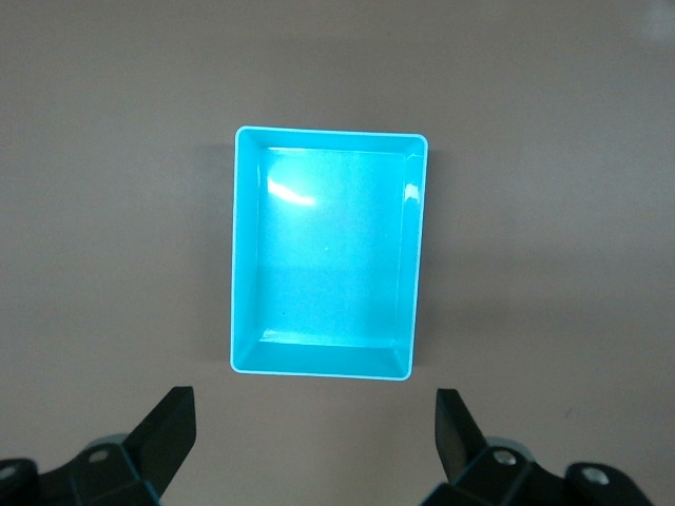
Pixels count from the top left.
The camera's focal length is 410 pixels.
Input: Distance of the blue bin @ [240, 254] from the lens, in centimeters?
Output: Somewhere near 55.0 centimeters.
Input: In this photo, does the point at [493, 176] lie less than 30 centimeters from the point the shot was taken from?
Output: No.
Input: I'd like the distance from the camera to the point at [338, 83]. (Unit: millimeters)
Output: The camera is 598 millimeters from the point at [338, 83].
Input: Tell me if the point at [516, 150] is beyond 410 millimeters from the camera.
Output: Yes.
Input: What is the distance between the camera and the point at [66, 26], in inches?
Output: Roughly 23.2 inches.
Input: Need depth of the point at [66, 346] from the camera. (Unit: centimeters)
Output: I'd estimate 63.8 centimeters.
